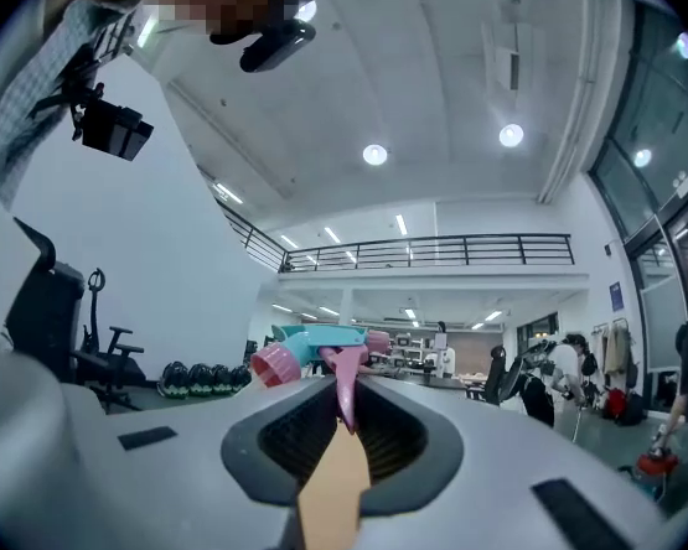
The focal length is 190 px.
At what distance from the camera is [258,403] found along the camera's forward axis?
0.211ft

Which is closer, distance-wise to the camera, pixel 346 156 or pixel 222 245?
pixel 222 245

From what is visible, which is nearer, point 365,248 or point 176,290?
point 176,290

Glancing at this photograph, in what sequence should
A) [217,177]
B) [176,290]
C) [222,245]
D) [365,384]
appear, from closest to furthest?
[365,384] → [176,290] → [222,245] → [217,177]

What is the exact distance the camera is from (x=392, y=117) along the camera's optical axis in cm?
294.1

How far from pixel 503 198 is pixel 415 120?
2.561 m

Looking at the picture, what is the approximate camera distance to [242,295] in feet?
9.207

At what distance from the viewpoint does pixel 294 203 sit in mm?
4737

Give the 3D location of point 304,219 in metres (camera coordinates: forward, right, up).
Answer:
(4.632, -1.002, 1.405)

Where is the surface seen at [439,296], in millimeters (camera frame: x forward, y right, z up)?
(3636, 1983, -436)

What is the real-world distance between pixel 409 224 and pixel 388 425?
15.897 feet

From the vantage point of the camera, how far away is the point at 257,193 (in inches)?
179.37

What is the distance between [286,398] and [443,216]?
15.483 ft

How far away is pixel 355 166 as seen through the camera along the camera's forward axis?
3960 mm

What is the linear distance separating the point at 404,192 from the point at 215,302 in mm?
4216

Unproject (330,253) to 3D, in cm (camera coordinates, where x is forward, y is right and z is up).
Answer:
(491.2, -35.8, 57.4)

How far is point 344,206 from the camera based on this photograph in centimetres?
436.6

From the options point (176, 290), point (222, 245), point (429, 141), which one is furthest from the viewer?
point (429, 141)

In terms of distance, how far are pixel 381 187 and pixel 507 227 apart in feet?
9.435

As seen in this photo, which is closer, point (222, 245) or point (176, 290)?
point (176, 290)

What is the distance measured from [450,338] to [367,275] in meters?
3.075

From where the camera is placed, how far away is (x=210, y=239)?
2177 millimetres

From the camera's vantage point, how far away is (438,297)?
3.687 m
